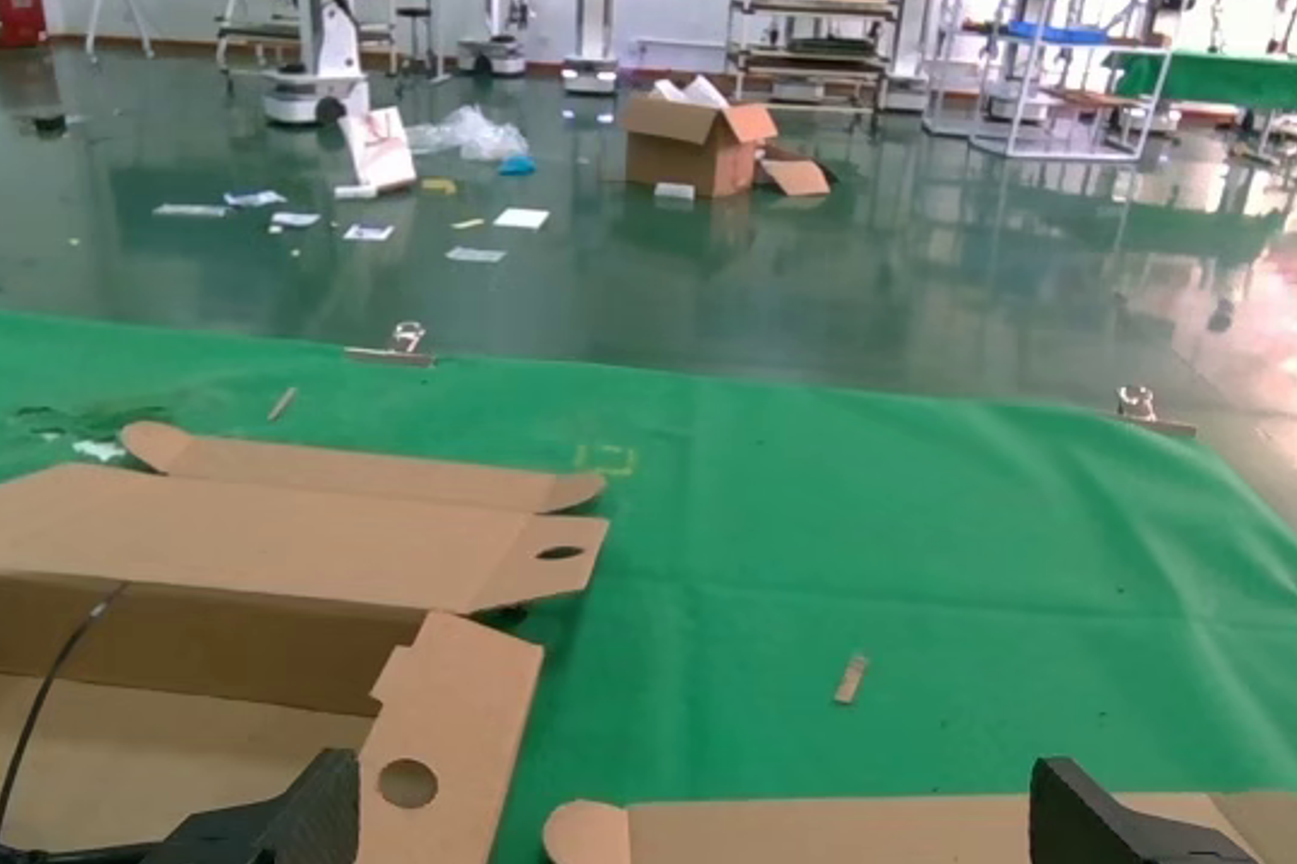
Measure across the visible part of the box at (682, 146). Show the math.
Physical size ≈ 55.1 cm
Opposite edges: (629, 142), (754, 153)
Size in pixels = sqrt((754 - 629)^2 + (153 - 142)^2) = 125 px
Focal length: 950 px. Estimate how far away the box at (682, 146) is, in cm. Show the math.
Depth = focal length * physical size / size in pixels = 950 * 55.1 / 125 = 418.8 cm
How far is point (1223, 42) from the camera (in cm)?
500.0
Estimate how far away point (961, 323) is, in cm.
299.4
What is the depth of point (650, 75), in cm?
575.8
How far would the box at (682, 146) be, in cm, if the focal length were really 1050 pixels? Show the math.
Depth = focal length * physical size / size in pixels = 1050 * 55.1 / 125 = 462.8 cm
